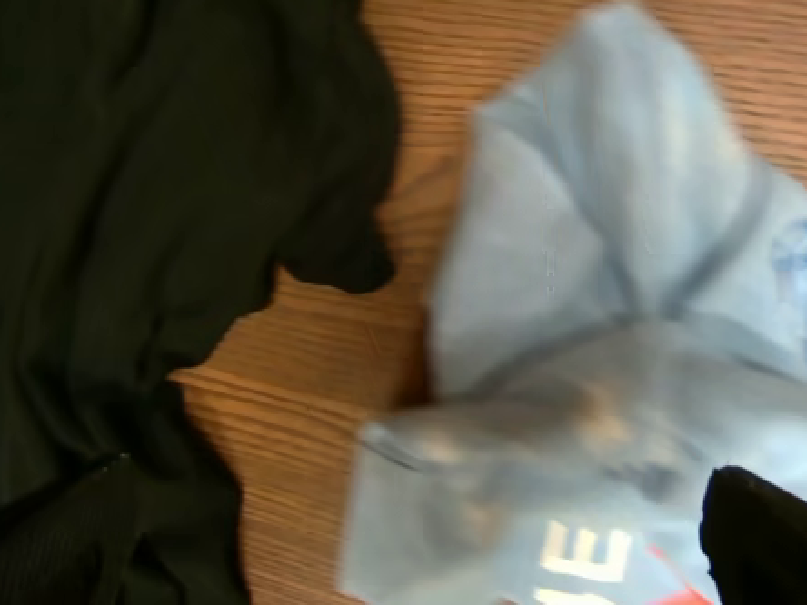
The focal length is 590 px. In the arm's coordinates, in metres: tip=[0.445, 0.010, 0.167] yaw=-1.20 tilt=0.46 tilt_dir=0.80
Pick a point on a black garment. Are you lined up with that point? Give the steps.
Black garment: pixel (122, 113)
Where the gripper would land: (501, 341)
Error right in the picture: about -0.161 m
Error up in the picture: about 0.097 m
Picture right, in the arm's axes = (cos(yaw), sin(yaw)) = (cos(-1.20), sin(-1.20)) = (0.362, -0.932)
Picture up, in the arm's axes = (-sin(yaw), cos(yaw)) = (0.932, 0.362)
Move = error right * picture right + error up * picture up = -0.161 * (0.362, -0.932) + 0.097 * (0.932, 0.362) = (0.032, 0.185) m
Goal = tip + move = (0.445, 0.010) + (0.032, 0.185) = (0.477, 0.195) m
Length of the move = sqrt(0.032^2 + 0.185^2) = 0.188 m
Lined up (within 0.02 m)? 0.188 >= 0.02, so no
